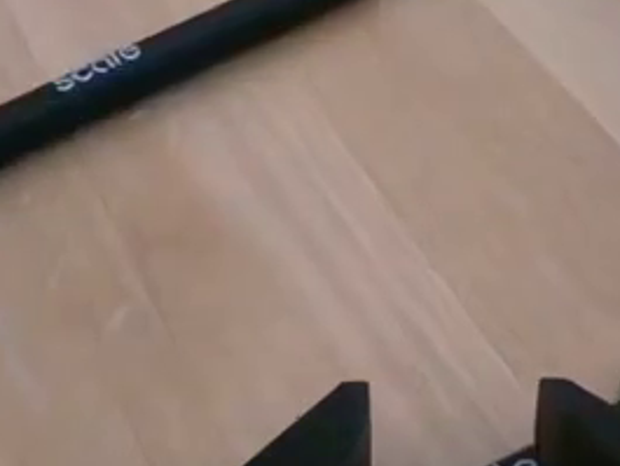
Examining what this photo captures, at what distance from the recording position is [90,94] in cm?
15.8

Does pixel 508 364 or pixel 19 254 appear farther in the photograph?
pixel 19 254

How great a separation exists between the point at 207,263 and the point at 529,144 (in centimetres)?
6.7

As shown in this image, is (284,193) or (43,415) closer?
(43,415)

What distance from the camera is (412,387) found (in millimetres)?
122

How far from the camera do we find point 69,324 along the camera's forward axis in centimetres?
13.4

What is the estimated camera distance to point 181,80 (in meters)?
0.166

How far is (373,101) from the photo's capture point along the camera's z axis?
15.8 cm

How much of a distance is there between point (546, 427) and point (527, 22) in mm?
104

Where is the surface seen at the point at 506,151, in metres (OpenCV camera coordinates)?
(0.039, -0.016, 0.149)

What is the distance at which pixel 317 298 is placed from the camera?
13.3 centimetres

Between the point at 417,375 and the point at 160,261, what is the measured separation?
5.1 cm

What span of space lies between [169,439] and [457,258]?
0.058m

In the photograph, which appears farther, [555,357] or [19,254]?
[19,254]

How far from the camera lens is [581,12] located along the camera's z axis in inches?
6.66

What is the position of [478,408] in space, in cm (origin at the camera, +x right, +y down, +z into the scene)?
(2.7, 2.8, 11.9)

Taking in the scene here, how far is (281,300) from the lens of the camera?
133 mm

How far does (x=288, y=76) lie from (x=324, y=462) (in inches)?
4.14

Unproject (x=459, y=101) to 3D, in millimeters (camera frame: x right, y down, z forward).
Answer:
(31, -27, 157)

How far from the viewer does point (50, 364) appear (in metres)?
0.130

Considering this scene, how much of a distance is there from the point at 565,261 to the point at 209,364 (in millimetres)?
65
